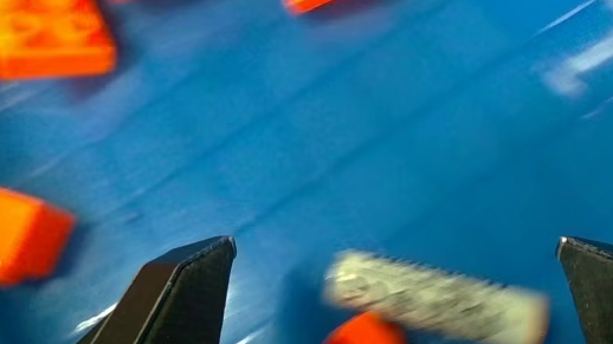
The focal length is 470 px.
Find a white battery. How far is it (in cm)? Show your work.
Location: (499, 317)
Edges: (429, 330), (444, 272)
Apparent size = √((444 - 429)² + (330 - 272)²) = 60 px
True size ≈ 1.4 cm
Distance = focal length · true size / apparent size = 470 · 1.4 / 60 = 11.0 cm
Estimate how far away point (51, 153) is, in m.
0.136
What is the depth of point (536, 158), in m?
0.124
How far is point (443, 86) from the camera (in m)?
0.133
